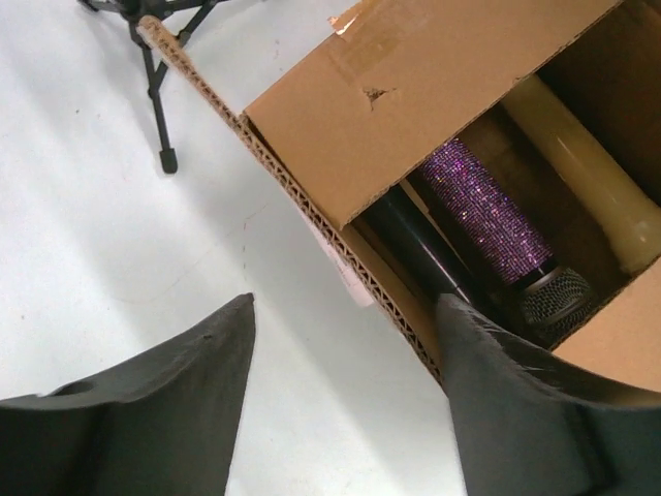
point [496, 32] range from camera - 22.1 centimetres
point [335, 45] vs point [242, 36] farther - Point [242, 36]
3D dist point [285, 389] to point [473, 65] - 27.9 centimetres
